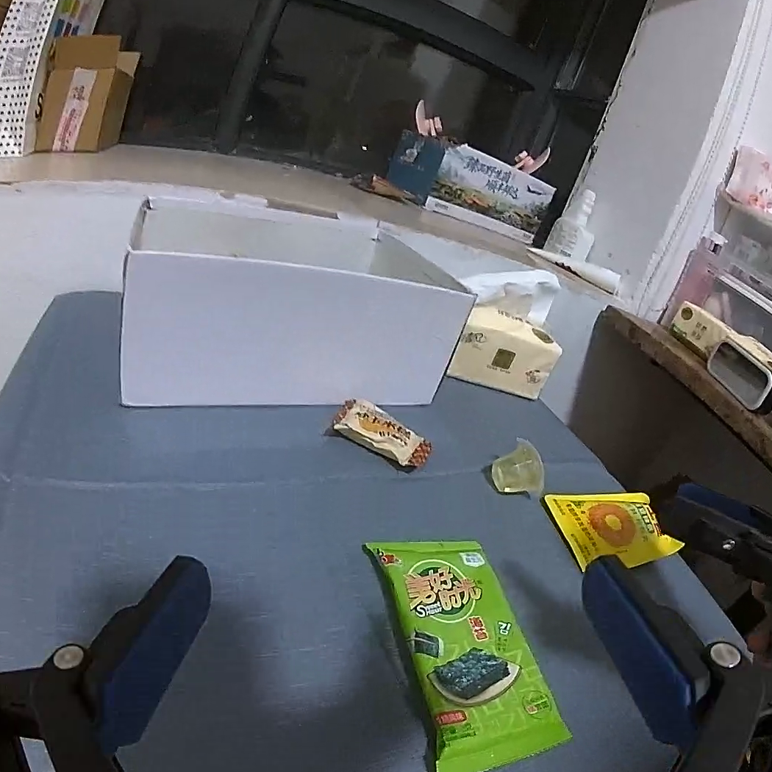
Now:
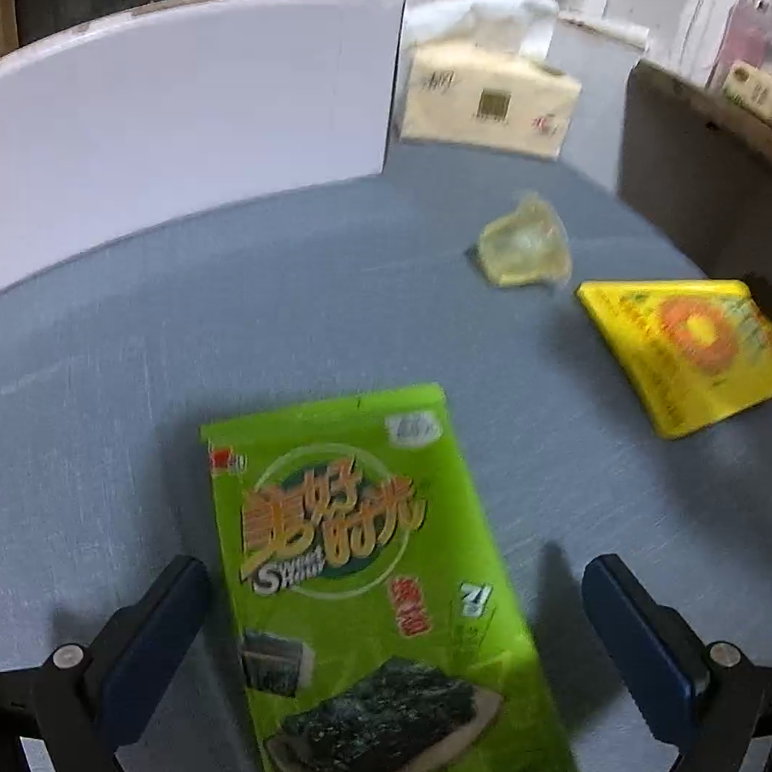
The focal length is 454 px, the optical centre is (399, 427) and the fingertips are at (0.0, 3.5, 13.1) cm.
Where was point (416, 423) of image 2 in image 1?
[473, 557]
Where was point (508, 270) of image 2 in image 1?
[508, 485]
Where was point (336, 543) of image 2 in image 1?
[445, 601]
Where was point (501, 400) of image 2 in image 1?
[505, 552]
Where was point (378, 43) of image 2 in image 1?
[448, 323]
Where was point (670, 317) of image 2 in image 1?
[594, 515]
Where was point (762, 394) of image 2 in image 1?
[647, 558]
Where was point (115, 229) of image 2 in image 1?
[254, 397]
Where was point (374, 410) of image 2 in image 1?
[453, 549]
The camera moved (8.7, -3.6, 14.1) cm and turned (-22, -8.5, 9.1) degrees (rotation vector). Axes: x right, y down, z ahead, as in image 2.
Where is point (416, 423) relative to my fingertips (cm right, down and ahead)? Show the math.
Match in image 1: (473, 557)
Lens distortion: small
Corrected for the turn = (473, 557) rotated by (22, 8.5, -9.1) degrees = (548, 362)
Shift in x = 548 - 416 = 132 px
Pixels from centre = 548 - 399 = 149 px
Depth = (focal length * move right - pixels from centre * move ahead) / shift = (454 * 8.7 - 149 * 14.1) / 132 = (3949.8 - 2100.9) / 132 = 1848.9 / 132 = 14.0 cm
Right of the camera = (x - centre x) * depth / focal length = (416 - 399) * 14.0 / 454 = 0.5 cm
Down from the camera = (y - centre y) * depth / focal length = (423 - 427) * 14.0 / 454 = -0.1 cm
Offset = (right, down, depth) - fingertips = (0.5, -0.1, 14.0) - (0.0, 3.5, 13.1) = (0.5, -3.6, 0.9) cm
If I closed now, would that point be between the fingertips? no
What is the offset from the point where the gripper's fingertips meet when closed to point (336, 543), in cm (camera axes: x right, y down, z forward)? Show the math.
Match in image 1: (445, 601)
Lens distortion: small
Corrected for the turn = (445, 601) rotated by (22, 8.5, -9.1) degrees = (523, 407)
Shift in x = 523 - 336 = 187 px
Pixels from centre = 523 - 399 = 124 px
Depth = (focal length * move right - pixels from centre * move ahead) / shift = (454 * 8.7 - 124 * 14.1) / 187 = (3949.8 - 1748.4) / 187 = 2201.4 / 187 = 11.8 cm
Right of the camera = (x - centre x) * depth / focal length = (336 - 399) * 11.8 / 454 = -1.6 cm
Down from the camera = (y - centre y) * depth / focal length = (543 - 427) * 11.8 / 454 = 3.0 cm
Offset = (right, down, depth) - fingertips = (-1.6, 3.0, 11.8) - (0.0, 3.5, 13.1) = (-1.6, -0.5, -1.3) cm
If I closed now, would that point be between the fingertips? yes
